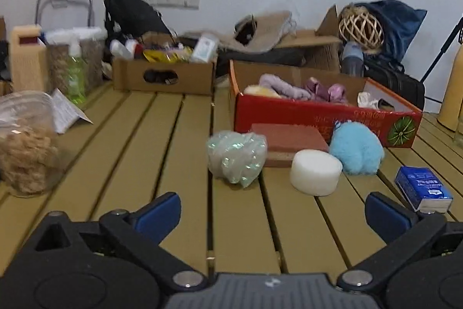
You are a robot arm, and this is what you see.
Question: The blue tissue pack doesn't move. Which way, right or left, does the reddish flat block at 287,139 need to travel in the image to reach it?
Options: left | right
Answer: right

Question: Vertically in the image, from the white round sponge to the red cardboard box at 327,121: up or down?
Options: down | up
Answer: up

Question: Given the location of the reddish flat block at 287,139, what camera-frame translation (left/right, up/down, forward/back) would bring the blue plush toy at 356,148 to it?
Options: 10 cm left, 1 cm up, 2 cm back | 10 cm right, 1 cm up, 2 cm back
Answer: 10 cm left, 1 cm up, 2 cm back

Question: If someone slid the blue tissue pack over to the reddish flat block at 287,139, would it travel up or down in the frame?
Options: up | down
Answer: up

Question: Looking at the gripper camera image, is the white round sponge wider than 10 cm?
Options: Yes | No
Answer: No

Question: Which way across the photo must the blue tissue pack be dragged so that it reaches the red cardboard box at 327,121? Answer right or left.
Options: right | left
Answer: left

Question: To end up at the white round sponge, should the blue tissue pack be nudged left or right?
Options: right | left
Answer: left

